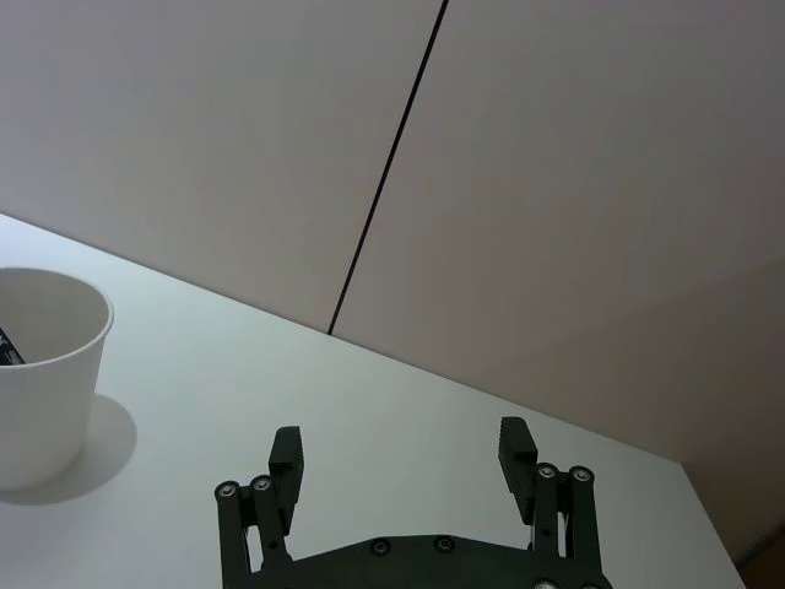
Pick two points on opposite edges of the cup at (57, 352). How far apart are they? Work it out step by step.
Physical size: about 12.8 cm
Endpoints: (57, 273), (57, 475)
Size in pixels = 475 - 273 = 202 px
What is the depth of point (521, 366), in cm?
52.3
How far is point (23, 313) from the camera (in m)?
0.294
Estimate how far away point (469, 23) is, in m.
0.375
